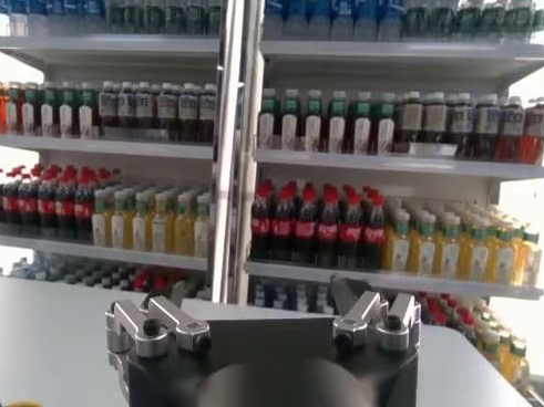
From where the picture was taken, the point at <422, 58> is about 1.124 m away.
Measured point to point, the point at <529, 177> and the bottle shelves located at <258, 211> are 0.784 m apart.
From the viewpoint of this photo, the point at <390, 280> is 1.114 m away.
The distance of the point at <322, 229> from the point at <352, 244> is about 0.103 m.
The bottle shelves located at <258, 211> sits 1.152 m from the camera.
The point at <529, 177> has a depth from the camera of 1.085 m.
